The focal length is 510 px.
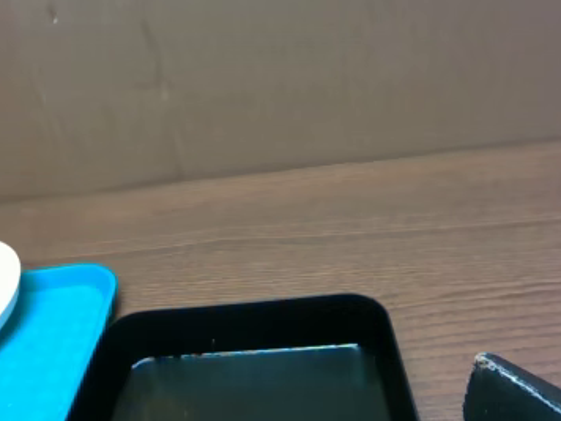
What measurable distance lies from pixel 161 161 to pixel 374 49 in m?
0.285

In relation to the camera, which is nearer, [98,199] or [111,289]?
[111,289]

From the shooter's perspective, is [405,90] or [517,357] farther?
[405,90]

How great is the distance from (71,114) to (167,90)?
128mm

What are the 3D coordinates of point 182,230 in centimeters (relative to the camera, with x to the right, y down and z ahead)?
(-10.4, 2.1, 53.1)

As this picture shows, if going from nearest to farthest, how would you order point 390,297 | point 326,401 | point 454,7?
point 326,401 < point 390,297 < point 454,7

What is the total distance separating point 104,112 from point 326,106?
0.880ft

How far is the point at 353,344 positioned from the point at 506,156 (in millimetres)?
345

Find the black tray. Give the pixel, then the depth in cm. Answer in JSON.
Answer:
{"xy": [254, 344], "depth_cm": 35.8}

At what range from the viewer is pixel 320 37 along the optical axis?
0.562 metres

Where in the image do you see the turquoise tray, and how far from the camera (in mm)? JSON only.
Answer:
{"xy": [57, 311], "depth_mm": 424}

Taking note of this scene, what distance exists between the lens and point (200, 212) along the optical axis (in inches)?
22.31

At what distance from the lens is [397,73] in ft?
1.905

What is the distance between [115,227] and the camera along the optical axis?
0.556 m

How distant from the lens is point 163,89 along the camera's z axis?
1.935 ft

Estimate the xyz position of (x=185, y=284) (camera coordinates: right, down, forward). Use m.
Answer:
(-0.085, 0.065, 0.446)

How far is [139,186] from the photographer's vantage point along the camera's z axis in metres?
0.646

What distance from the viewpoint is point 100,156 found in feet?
2.075

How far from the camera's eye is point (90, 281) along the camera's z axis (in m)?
0.449
